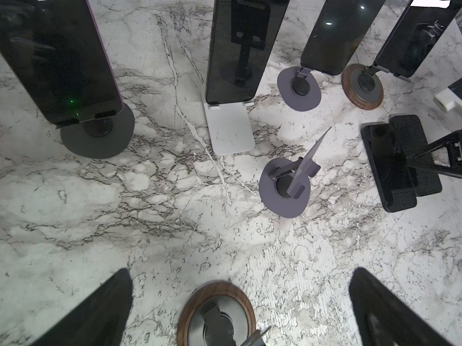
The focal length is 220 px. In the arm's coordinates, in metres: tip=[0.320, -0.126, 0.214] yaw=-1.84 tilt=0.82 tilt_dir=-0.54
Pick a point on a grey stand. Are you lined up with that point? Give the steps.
Grey stand: pixel (96, 138)
Where the gripper would land if lowered straight down: (193, 249)
Gap right in the picture ≈ -0.131 m
Gap up in the picture ≈ 0.129 m
Picture right, in the arm's axes = (cos(yaw), sin(yaw)) = (cos(-1.84), sin(-1.84)) = (-0.266, -0.964)
Picture up, in the arm's axes = (-sin(yaw), cos(yaw)) = (0.964, -0.266)
Move = gap right × picture right + gap up × picture up = -0.131 × (-0.266, -0.964) + 0.129 × (0.964, -0.266) = (0.159, 0.092) m
Target = tip + move = (0.320, -0.126) + (0.159, 0.092) = (0.479, -0.034) m
Distance to move = √(0.159² + 0.092²) = 0.184 m
Lined up (within 0.02 m)? 0.184 ≥ 0.02, so no
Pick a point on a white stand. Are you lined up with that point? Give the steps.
White stand: pixel (227, 117)
Where the gripper would land if lowered straight down: (193, 249)
Gap right in the picture ≈ 0.041 m
Gap up in the picture ≈ 0.174 m
Picture right, in the arm's axes = (cos(yaw), sin(yaw)) = (cos(-1.84), sin(-1.84)) = (-0.266, -0.964)
Picture up, in the arm's axes = (-sin(yaw), cos(yaw)) = (0.964, -0.266)
Move = gap right × picture right + gap up × picture up = 0.041 × (-0.266, -0.964) + 0.174 × (0.964, -0.266) = (0.157, -0.086) m
Target = tip + move = (0.320, -0.126) + (0.157, -0.086) = (0.477, -0.212) m
Distance to move = √(0.157² + (-0.086)²) = 0.179 m
Lined up (within 0.02 m)? 0.179 ≥ 0.02, so no
